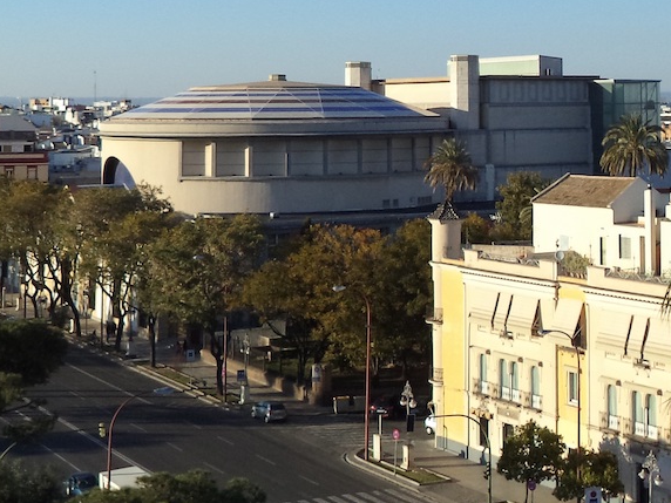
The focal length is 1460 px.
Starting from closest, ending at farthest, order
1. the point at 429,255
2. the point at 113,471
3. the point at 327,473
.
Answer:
the point at 113,471, the point at 327,473, the point at 429,255

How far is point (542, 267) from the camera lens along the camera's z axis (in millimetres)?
56688

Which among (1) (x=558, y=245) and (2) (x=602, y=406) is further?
(1) (x=558, y=245)

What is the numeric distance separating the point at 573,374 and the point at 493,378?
5.16 m

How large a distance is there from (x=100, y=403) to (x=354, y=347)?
13139mm

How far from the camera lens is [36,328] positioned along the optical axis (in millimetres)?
51925

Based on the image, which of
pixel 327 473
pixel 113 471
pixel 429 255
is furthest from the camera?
pixel 429 255

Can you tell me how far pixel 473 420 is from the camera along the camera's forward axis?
5849 cm

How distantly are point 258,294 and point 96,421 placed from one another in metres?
11.8

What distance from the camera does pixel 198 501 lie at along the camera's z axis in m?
32.4

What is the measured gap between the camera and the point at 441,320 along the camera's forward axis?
63239mm

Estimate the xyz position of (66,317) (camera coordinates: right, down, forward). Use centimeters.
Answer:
(-1394, 340, 7544)

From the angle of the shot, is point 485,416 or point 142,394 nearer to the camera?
point 485,416

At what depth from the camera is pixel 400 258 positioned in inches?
2918

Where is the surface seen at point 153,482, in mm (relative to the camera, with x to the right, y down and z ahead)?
(-4089, 5180, 32654)

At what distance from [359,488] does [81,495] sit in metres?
23.4

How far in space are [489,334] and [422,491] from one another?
7.81m

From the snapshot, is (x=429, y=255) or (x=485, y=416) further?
(x=429, y=255)

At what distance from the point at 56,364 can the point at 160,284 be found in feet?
88.1

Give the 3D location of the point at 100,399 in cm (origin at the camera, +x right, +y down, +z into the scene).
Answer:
(-1205, 757, 7463)

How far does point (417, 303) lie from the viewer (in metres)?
72.4

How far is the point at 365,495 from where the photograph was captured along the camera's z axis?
54.8 metres

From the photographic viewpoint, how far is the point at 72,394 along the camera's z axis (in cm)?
7582
